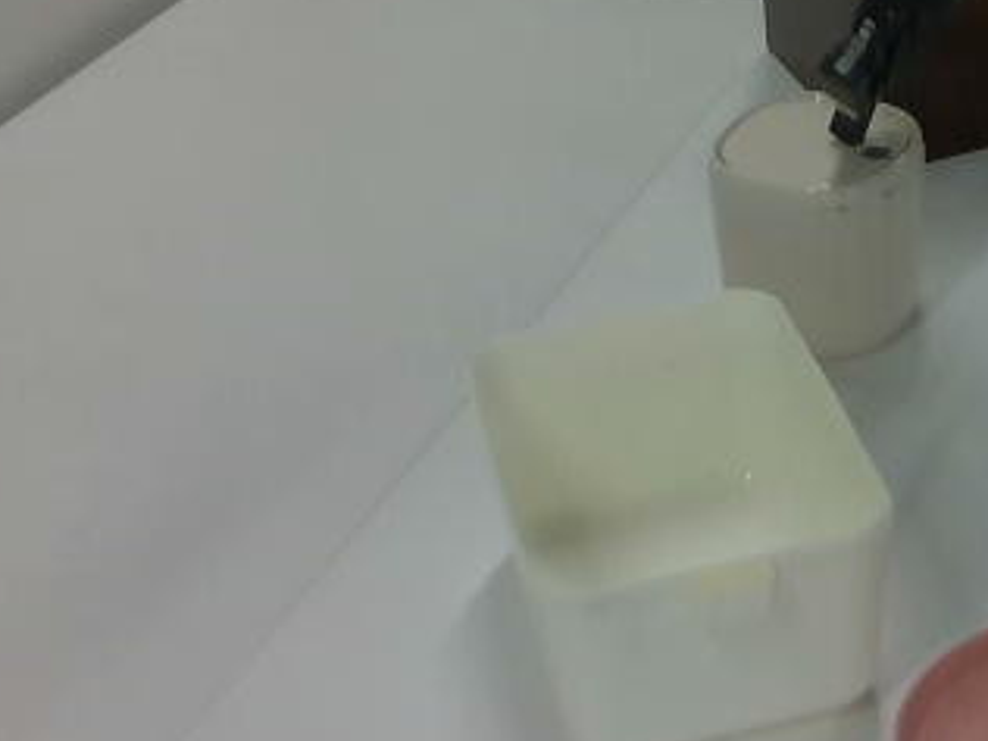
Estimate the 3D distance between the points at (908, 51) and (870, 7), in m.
0.066
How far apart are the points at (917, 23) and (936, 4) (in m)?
0.052
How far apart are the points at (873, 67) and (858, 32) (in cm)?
4.6
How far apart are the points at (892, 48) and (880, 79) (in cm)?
2.7
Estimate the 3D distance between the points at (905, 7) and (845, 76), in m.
0.054
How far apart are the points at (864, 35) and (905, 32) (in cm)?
2.8
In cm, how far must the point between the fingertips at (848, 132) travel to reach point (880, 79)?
6.6
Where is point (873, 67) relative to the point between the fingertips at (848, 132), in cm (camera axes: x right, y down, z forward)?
1.2, -3.1, -6.1
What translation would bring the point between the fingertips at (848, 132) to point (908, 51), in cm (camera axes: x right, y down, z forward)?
3.4, -4.2, -5.6
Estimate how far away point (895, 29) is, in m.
1.156
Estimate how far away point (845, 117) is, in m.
1.224
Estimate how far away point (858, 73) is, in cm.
114.1
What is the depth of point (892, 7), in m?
1.128
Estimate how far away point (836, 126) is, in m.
1.232
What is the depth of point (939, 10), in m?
1.133
